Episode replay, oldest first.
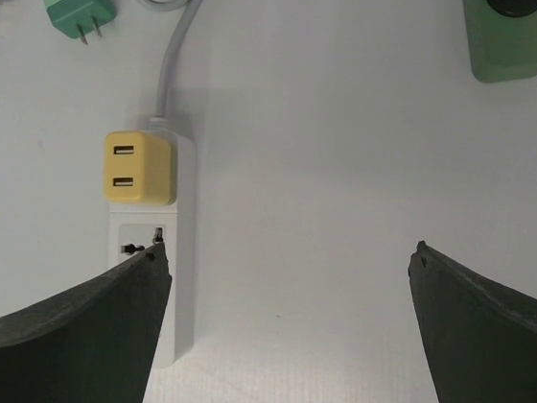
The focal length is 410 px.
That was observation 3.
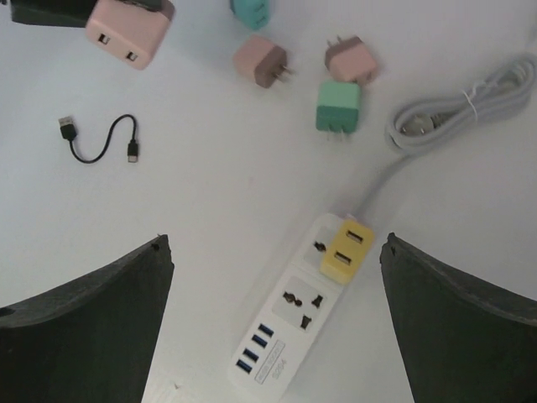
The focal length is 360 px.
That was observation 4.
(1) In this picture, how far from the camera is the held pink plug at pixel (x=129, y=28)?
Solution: around 23 cm
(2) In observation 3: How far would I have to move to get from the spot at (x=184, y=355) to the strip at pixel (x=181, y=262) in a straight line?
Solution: around 7 cm
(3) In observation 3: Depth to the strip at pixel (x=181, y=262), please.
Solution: around 28 cm
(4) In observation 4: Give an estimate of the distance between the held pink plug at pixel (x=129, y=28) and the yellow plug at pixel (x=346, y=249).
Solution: around 20 cm
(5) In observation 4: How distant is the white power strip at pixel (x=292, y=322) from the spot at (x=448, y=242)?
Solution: around 16 cm
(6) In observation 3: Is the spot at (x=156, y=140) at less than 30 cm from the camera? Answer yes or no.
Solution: yes
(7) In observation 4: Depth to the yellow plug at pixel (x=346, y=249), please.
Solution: around 26 cm
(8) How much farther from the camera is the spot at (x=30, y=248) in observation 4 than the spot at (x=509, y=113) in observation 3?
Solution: 9 cm
